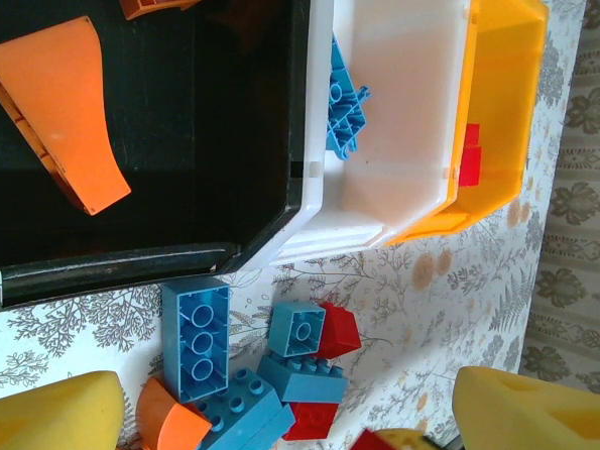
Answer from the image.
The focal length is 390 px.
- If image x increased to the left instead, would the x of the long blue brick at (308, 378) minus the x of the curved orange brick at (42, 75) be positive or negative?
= negative
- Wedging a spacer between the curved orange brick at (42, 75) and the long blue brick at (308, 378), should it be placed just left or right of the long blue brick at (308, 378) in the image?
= left
